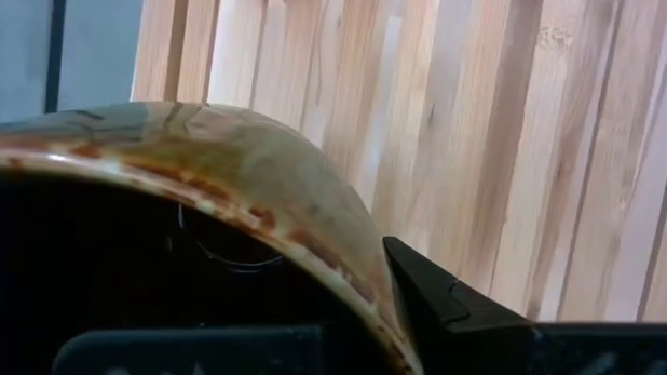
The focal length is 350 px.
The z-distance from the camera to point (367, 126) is 20.1 centimeters.
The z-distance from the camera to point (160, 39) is 21.1 centimeters.
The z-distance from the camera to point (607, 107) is 16.6 centimeters.
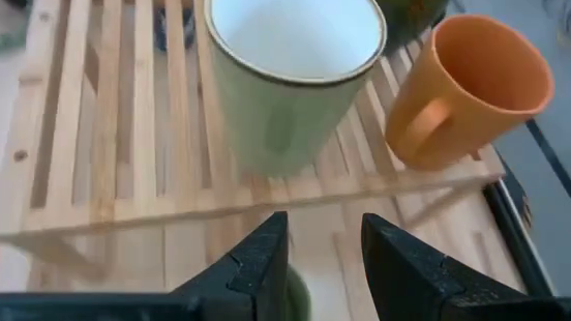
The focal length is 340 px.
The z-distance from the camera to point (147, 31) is 32.8 centimeters.
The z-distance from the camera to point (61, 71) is 29.6 centimeters.
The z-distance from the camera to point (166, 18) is 34.5 centimeters.
